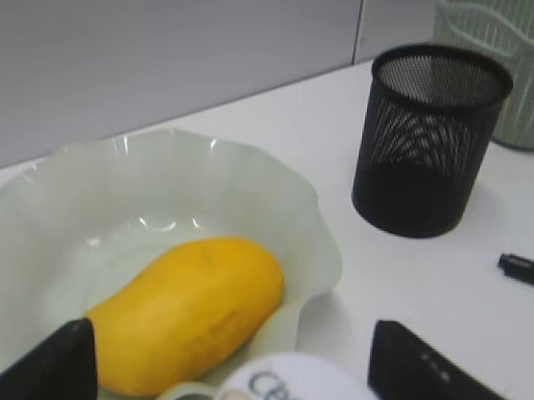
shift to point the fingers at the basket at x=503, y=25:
206 millimeters right; 71 millimeters up
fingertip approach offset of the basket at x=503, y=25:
307 millimeters
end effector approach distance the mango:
121 millimeters
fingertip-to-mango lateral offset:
10 millimeters left
